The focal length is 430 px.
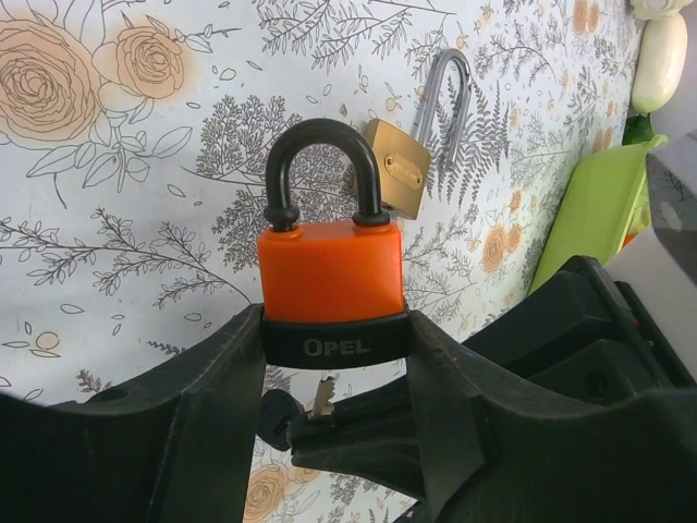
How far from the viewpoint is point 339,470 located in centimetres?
17.4

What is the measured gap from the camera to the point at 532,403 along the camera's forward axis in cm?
7.0

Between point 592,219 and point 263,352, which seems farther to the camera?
point 592,219

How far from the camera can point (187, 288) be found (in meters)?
0.197

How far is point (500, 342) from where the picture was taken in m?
0.152

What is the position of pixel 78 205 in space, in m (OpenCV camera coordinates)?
(-0.098, -0.023, 0.159)

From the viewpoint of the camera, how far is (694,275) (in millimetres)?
128

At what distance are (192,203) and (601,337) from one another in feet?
0.547

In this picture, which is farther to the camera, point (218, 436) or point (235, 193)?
point (235, 193)

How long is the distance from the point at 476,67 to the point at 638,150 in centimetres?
25.1

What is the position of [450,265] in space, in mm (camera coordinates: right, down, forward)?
(92, 0, 356)

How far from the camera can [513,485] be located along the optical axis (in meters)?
0.061

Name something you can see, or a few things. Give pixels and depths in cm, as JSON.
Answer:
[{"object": "small metal key", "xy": [323, 396], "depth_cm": 16.8}, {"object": "brass padlock", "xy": [398, 166], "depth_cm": 25.6}, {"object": "orange padlock", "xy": [332, 271], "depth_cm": 12.0}]

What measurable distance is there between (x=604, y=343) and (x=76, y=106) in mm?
192

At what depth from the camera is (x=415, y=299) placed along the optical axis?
1.082 ft

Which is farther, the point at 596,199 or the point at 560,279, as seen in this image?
the point at 596,199

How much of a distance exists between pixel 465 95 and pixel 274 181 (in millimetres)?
248

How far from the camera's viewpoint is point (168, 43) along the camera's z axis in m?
0.169
